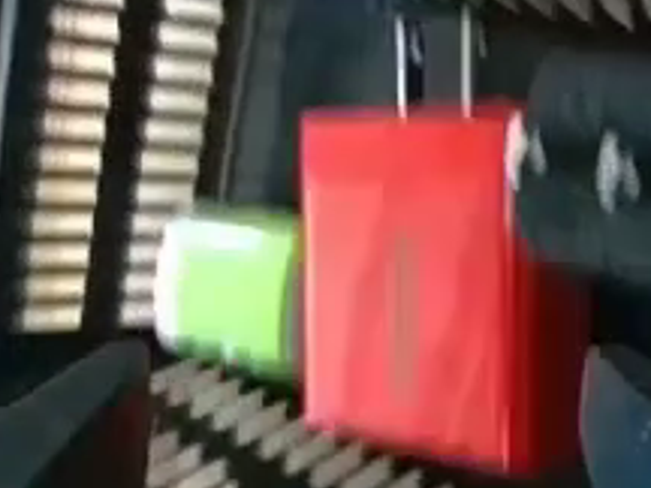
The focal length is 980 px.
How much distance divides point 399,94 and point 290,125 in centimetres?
2.9

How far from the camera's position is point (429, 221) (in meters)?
0.153

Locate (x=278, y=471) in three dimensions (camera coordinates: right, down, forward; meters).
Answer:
(-0.009, 0.042, 0.182)

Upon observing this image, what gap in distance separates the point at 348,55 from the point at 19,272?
0.080 meters

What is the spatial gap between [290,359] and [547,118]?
70 millimetres

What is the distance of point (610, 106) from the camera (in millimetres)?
128

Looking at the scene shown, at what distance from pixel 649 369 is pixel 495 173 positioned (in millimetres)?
51

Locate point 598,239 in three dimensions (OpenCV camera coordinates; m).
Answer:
(0.035, -0.001, 0.127)

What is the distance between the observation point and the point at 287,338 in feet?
0.586

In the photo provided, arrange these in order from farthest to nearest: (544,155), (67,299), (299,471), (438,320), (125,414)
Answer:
(67,299) > (299,471) > (438,320) > (544,155) > (125,414)

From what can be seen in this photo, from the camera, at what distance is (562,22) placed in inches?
6.06

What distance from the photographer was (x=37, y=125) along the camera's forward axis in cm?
19.1

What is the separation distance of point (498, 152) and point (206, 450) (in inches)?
3.30

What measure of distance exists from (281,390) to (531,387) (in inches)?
2.67

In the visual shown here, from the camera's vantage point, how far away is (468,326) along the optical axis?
0.149 m

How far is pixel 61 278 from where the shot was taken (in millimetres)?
201

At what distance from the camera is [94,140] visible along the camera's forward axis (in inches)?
7.79

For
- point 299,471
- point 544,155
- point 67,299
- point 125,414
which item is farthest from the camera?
point 67,299

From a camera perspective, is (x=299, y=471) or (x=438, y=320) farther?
(x=299, y=471)

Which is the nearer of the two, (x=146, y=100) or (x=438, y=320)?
(x=438, y=320)

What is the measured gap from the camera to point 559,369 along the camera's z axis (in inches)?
5.90

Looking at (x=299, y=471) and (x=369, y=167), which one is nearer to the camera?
(x=369, y=167)

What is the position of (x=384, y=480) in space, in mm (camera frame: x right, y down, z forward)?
(10, 43, 178)
